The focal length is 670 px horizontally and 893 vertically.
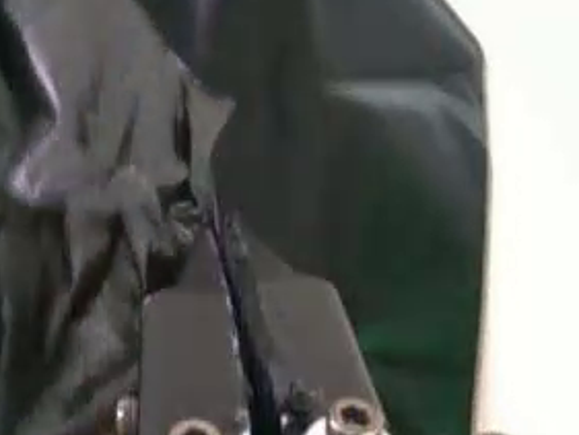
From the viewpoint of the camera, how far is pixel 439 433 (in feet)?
1.27

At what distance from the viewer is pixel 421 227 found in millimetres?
371

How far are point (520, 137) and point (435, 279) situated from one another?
6.8 centimetres

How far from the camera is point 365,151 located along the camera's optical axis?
369 millimetres

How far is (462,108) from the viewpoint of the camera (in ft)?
1.19

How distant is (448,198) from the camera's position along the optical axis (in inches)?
14.44

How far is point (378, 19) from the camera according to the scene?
35.9 cm

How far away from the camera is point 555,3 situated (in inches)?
14.11

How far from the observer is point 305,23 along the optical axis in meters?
0.36

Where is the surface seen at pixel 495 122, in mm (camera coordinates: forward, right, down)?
(375, 103, -36)

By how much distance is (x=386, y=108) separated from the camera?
364mm

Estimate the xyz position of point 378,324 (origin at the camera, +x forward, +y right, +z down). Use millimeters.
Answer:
(384, 46, 45)

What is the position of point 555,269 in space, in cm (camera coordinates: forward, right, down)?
(38.4, 13.6, 2.1)
